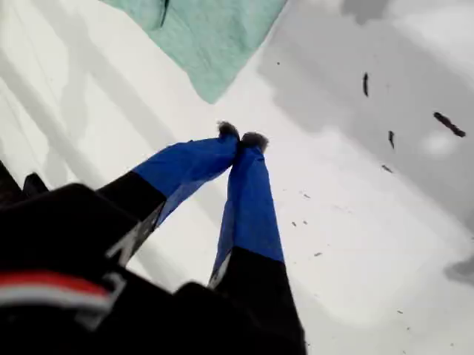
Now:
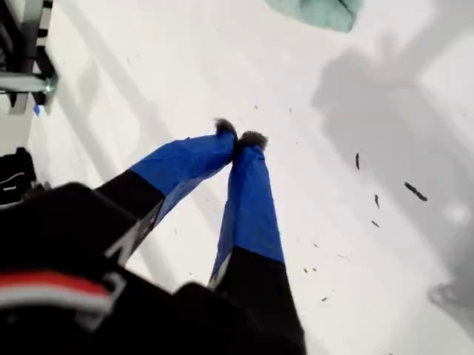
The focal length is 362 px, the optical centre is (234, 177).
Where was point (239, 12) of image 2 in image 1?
out of view
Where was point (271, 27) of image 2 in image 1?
out of view
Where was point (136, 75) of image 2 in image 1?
out of view
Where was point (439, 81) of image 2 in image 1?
out of view
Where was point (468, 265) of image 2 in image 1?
out of view
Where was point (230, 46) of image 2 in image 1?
out of view
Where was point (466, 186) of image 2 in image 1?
out of view
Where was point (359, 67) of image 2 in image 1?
out of view
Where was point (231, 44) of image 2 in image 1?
out of view
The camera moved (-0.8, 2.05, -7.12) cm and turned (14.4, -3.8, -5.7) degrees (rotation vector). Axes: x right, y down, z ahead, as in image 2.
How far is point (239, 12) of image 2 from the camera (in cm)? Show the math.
In image 1: out of view, so can't triangulate
Depth by eye ≈ 30.7 cm
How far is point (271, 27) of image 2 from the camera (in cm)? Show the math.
In image 1: out of view, so can't triangulate
Depth by eye ≈ 28.6 cm
